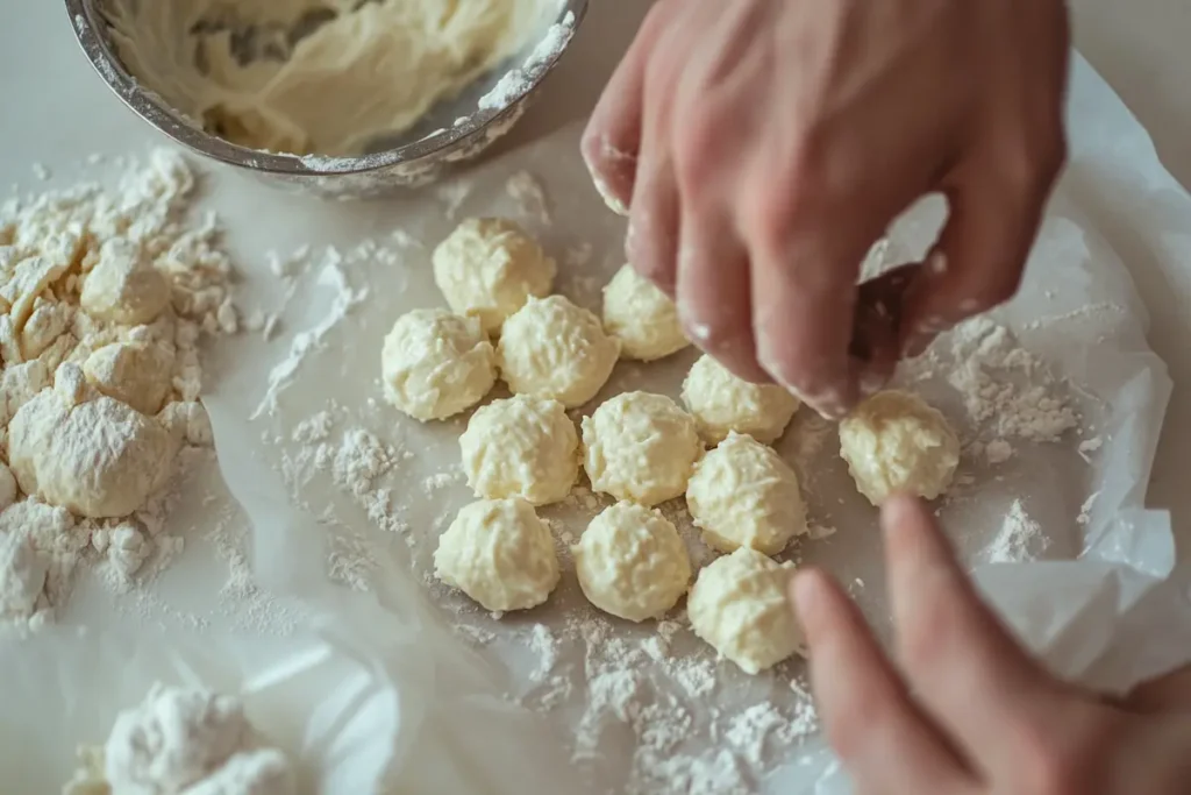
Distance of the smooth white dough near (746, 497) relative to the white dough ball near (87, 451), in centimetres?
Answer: Around 16.6 centimetres.
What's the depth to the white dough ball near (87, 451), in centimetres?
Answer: Around 41.7 centimetres.
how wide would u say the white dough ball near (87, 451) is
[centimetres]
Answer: Around 4.2 centimetres.
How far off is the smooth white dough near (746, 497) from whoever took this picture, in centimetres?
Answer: Around 41.3 centimetres.
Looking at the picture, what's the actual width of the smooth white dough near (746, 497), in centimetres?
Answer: Around 3.0 centimetres.
